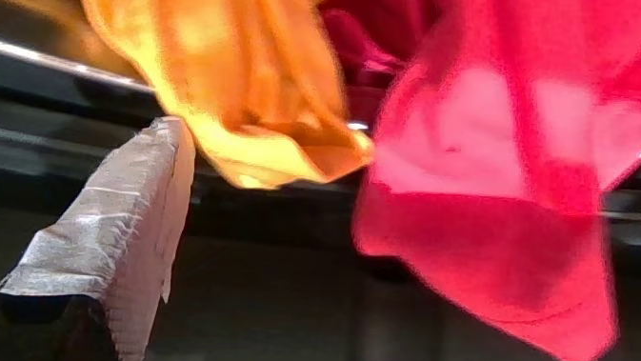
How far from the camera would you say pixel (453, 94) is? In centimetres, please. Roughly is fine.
12 centimetres
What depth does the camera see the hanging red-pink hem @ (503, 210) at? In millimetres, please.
129 millimetres
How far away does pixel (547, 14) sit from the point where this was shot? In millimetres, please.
107 millimetres
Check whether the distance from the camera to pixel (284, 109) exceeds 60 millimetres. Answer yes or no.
Yes
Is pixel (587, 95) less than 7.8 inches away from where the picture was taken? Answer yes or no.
Yes
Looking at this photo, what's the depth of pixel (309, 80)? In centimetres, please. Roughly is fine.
13 centimetres
